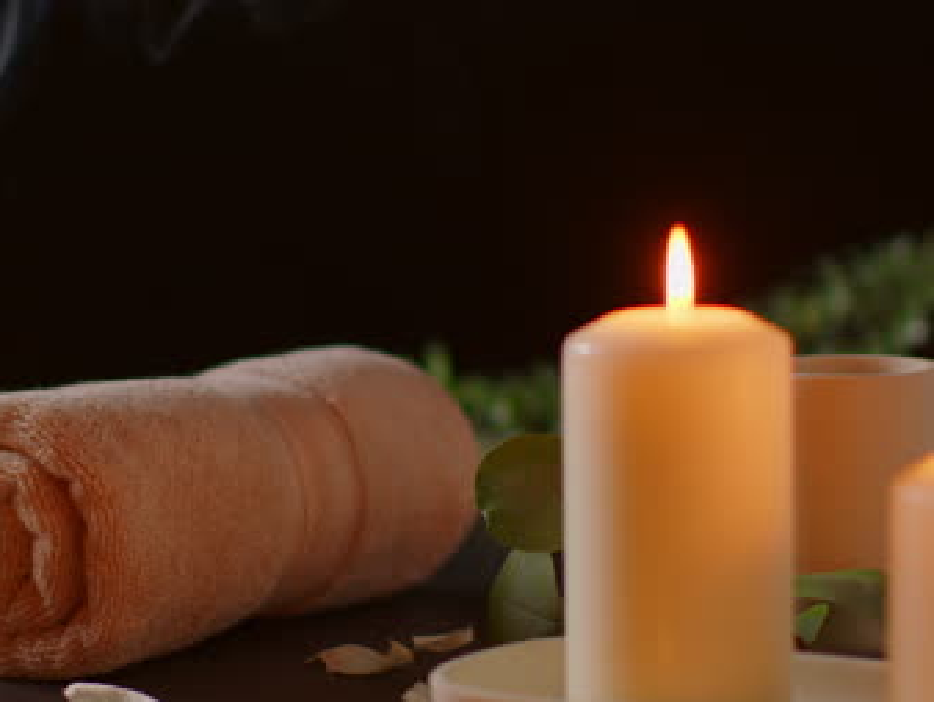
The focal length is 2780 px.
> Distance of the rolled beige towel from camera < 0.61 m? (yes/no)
No
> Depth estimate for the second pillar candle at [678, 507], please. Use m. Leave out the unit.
0.82
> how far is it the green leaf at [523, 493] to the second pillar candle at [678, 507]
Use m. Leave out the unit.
0.18
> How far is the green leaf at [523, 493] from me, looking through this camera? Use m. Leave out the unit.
1.00
